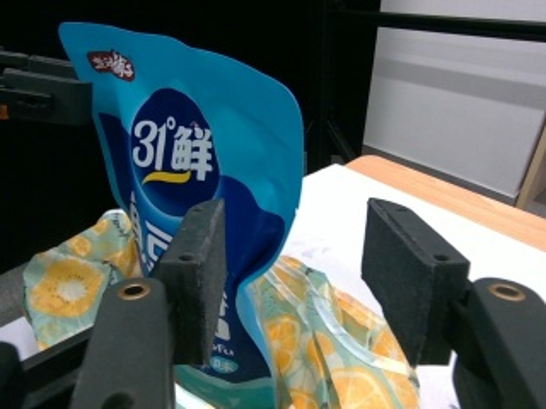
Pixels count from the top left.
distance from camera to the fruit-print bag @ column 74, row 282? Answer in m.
0.267
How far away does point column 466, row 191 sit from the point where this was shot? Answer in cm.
52.7
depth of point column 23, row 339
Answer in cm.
33.0
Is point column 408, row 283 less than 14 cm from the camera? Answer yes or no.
Yes.
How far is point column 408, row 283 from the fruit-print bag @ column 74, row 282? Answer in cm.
26.0
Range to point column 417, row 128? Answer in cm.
156.9
